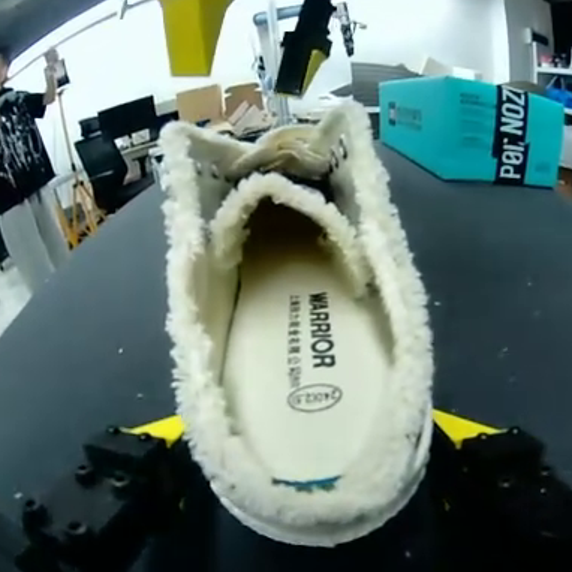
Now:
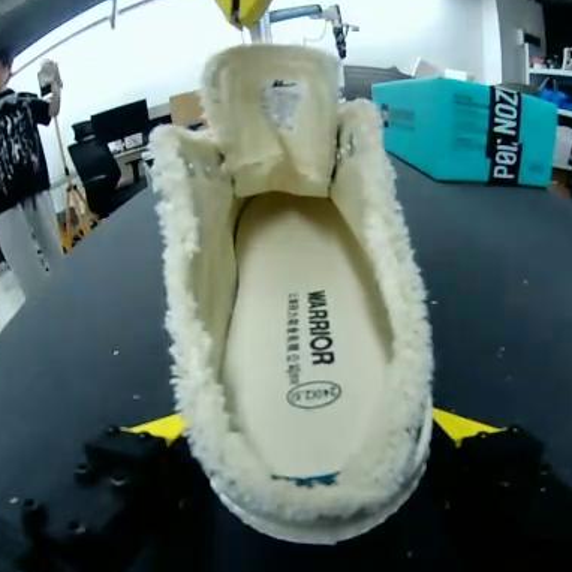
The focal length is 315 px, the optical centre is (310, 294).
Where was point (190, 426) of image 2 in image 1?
[191, 429]
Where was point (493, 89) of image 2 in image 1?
[500, 88]
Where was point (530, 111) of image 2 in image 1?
[537, 111]
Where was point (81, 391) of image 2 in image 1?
[85, 389]
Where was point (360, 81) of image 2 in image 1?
[367, 79]
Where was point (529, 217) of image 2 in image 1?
[535, 218]
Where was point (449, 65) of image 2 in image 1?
[458, 63]
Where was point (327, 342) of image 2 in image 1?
[328, 344]
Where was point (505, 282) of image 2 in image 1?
[510, 283]
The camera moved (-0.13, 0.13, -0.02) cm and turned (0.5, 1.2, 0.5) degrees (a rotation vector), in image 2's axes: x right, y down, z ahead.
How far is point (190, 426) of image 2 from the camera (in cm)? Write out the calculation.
In image 1: (191, 429)
Lens distortion: too large to triangulate
Depth by eye ≈ 6.5 cm
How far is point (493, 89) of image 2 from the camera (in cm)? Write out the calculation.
In image 1: (500, 88)
Lens distortion: too large to triangulate
Depth by eye ≈ 29.6 cm
